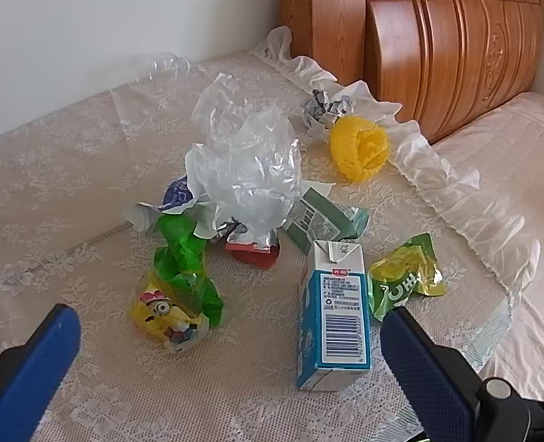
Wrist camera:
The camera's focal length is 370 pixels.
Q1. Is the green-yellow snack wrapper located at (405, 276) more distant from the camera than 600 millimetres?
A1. Nope

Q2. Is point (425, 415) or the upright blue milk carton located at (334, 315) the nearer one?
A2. Point (425, 415)

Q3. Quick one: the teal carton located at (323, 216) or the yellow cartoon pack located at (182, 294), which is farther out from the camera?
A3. The teal carton

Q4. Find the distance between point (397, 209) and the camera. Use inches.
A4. 16.1 inches

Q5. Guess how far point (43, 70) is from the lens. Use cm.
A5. 44.5 centimetres

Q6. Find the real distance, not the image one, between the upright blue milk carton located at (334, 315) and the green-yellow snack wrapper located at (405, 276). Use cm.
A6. 10.1 centimetres

